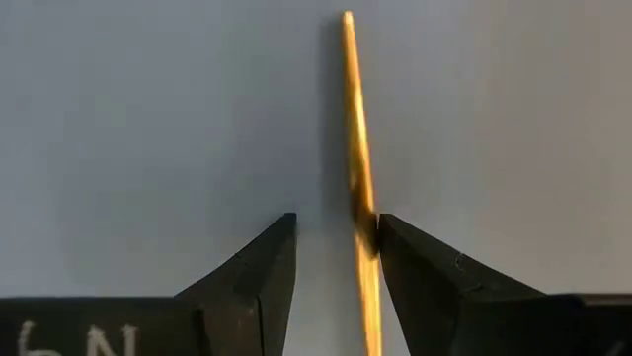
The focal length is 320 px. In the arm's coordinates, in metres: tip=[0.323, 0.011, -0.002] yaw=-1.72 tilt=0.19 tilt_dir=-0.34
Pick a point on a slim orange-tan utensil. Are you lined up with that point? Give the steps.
Slim orange-tan utensil: at (357, 148)
Going straight down, the gripper lands at: (343, 225)
Offset right in the picture ≈ 0.004 m
Offset up in the picture ≈ 0.028 m
Picture right, in the arm's axes = (cos(yaw), sin(yaw)) = (cos(-1.72), sin(-1.72)) = (-0.149, -0.989)
Picture up, in the arm's axes = (-sin(yaw), cos(yaw)) = (0.989, -0.149)
Move = offset right × picture right + offset up × picture up = 0.004 × (-0.149, -0.989) + 0.028 × (0.989, -0.149) = (0.027, -0.008) m
Goal = tip + move = (0.323, 0.011) + (0.027, -0.008) = (0.350, 0.003) m
Distance to move = √(0.027² + (-0.008)²) = 0.028 m
Lined up (within 0.02 m)? 0.028 ≥ 0.02, so no
